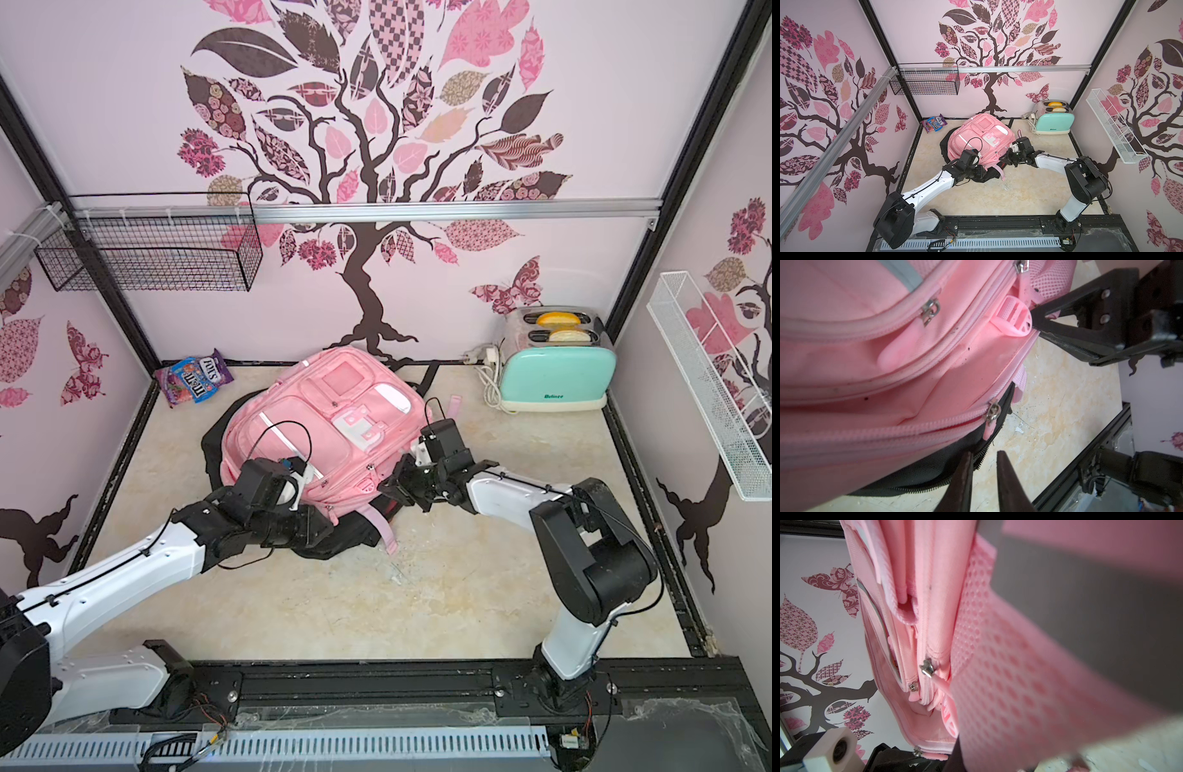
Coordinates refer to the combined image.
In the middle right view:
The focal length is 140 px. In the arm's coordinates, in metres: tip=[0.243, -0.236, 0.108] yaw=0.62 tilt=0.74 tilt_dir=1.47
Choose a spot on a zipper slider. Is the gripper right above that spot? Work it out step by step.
Zipper slider: pixel (992, 412)
Where the gripper would land: (942, 428)
Gap right in the image ≈ 0.008 m
Gap up in the image ≈ 0.030 m
Image right, in the arm's axes = (cos(yaw), sin(yaw)) = (cos(0.62), sin(0.62)) = (0.814, 0.581)
Image up, in the arm's axes = (-sin(yaw), cos(yaw)) = (-0.581, 0.814)
Move = gap right * image right + gap up * image up = 0.008 * (0.814, 0.581) + 0.030 * (-0.581, 0.814) = (-0.011, 0.029) m
Target = tip + move = (0.243, -0.236) + (-0.011, 0.029) = (0.232, -0.207) m
Distance to move = sqrt((-0.011)^2 + 0.029^2) = 0.031 m
Lined up (within 0.02 m)? 0.031 >= 0.02, so no
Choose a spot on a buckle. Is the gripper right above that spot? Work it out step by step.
Buckle: pixel (1014, 317)
Where the gripper would land: (942, 428)
Gap right in the image ≈ 0.038 m
Gap up in the image ≈ 0.107 m
Image right, in the arm's axes = (cos(yaw), sin(yaw)) = (cos(0.62), sin(0.62)) = (0.814, 0.581)
Image up, in the arm's axes = (-sin(yaw), cos(yaw)) = (-0.581, 0.814)
Move = gap right * image right + gap up * image up = 0.038 * (0.814, 0.581) + 0.107 * (-0.581, 0.814) = (-0.031, 0.109) m
Target = tip + move = (0.243, -0.236) + (-0.031, 0.109) = (0.212, -0.127) m
Distance to move = sqrt((-0.031)^2 + 0.109^2) = 0.113 m
Lined up (within 0.02 m)? 0.113 >= 0.02, so no
